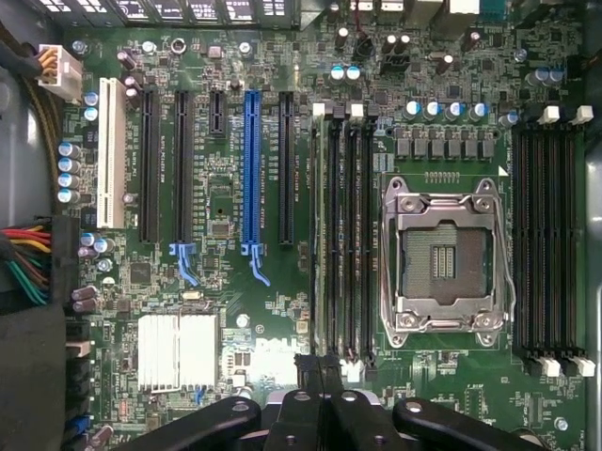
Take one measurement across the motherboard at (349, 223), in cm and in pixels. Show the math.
True size ≈ 31.3 cm
Opposite edges: (80, 221), (582, 226)
Size in pixels = √((582 − 80)² + (226 − 221)²) = 502 px
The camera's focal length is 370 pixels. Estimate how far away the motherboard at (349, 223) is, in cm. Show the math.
Depth = focal length × true size ÷ size in pixels = 370 × 31.3 ÷ 502 = 23.1 cm
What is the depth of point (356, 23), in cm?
23.1
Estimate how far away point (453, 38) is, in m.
0.231
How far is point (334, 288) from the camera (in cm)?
22.7
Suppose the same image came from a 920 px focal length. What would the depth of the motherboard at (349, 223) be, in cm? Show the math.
Depth = focal length × true size ÷ size in pixels = 920 × 31.3 ÷ 502 = 57.4 cm
